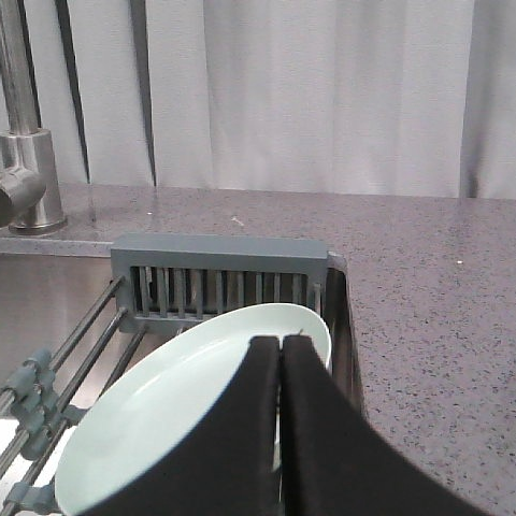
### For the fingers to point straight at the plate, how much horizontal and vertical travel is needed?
You'd go 8.7 centimetres left and 16.5 centimetres down.

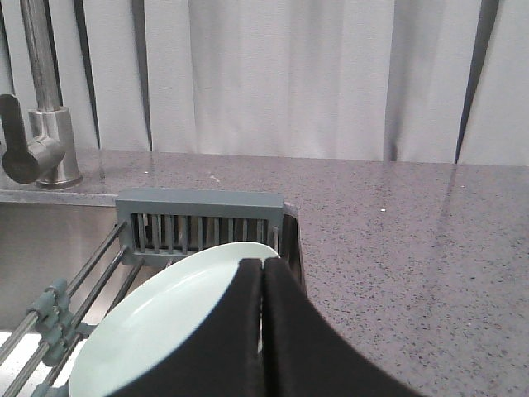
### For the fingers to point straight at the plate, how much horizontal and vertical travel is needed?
You'd go 8.9 centimetres left and 16.6 centimetres down.

